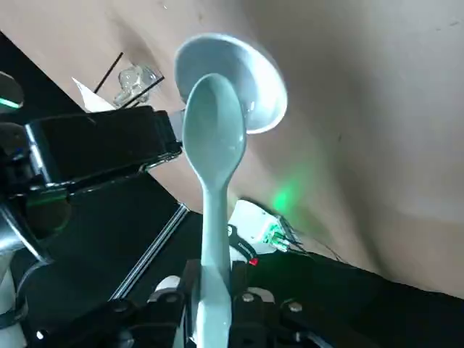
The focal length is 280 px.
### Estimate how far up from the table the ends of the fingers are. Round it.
approximately 11 in

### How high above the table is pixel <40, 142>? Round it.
approximately 11 in

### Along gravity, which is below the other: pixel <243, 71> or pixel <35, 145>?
pixel <243, 71>

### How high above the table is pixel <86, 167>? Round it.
approximately 11 in

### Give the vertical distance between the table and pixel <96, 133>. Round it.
approximately 10 in

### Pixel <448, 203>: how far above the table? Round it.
approximately 0 in

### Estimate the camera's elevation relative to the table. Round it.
approximately 12 in

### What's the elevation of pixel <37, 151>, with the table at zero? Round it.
approximately 11 in

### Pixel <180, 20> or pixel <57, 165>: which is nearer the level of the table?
pixel <180, 20>

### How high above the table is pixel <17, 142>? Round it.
approximately 11 in

